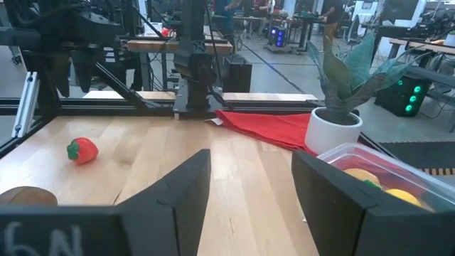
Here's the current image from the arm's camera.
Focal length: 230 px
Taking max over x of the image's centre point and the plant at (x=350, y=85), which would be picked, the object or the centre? The object
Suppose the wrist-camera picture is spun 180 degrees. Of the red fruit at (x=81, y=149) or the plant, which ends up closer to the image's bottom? The plant
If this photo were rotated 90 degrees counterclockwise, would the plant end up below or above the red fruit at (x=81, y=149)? Above
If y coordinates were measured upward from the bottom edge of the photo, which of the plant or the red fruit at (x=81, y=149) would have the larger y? The plant
